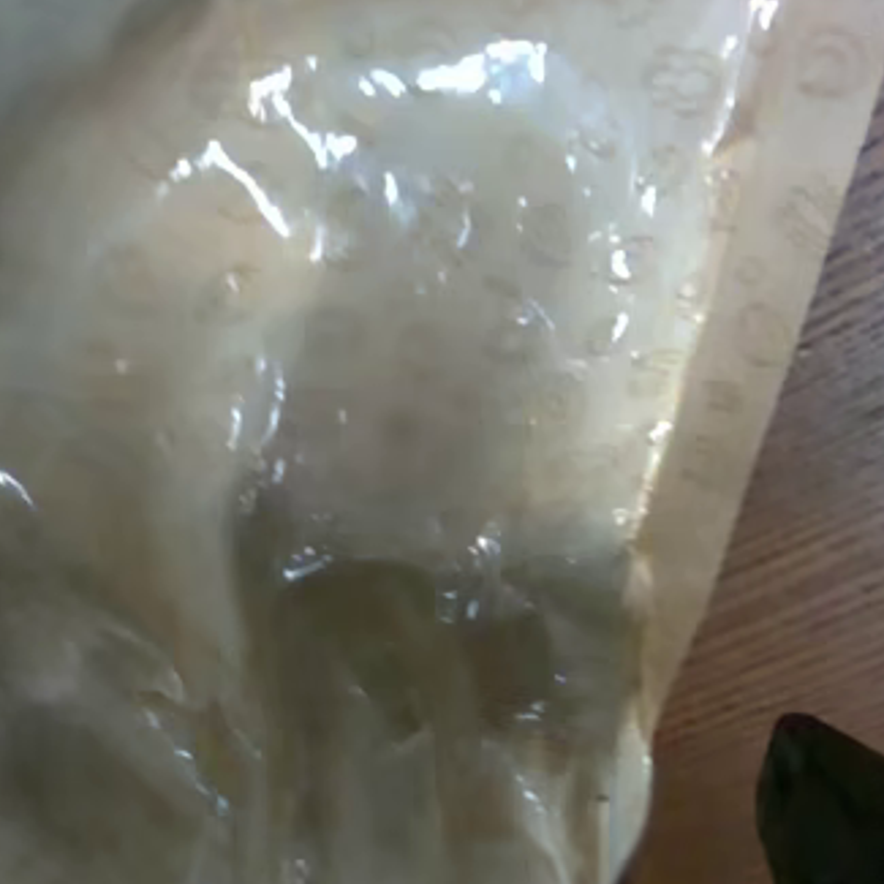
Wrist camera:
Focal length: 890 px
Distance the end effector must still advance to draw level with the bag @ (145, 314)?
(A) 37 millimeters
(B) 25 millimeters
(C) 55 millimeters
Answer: B
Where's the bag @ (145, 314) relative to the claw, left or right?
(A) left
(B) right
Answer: A
